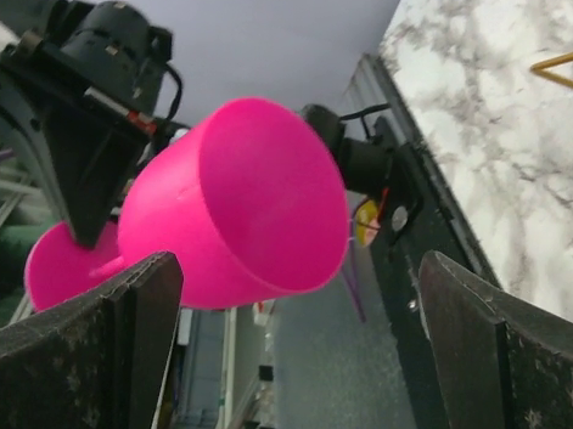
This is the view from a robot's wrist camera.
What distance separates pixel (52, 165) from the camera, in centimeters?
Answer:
29.5 cm
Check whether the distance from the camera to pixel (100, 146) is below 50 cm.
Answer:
yes
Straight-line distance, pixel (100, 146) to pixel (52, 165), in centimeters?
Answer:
3.4 cm
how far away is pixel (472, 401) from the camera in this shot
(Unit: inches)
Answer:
3.7 in
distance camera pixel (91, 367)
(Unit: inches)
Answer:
3.7 in
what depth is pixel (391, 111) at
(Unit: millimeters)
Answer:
624 mm
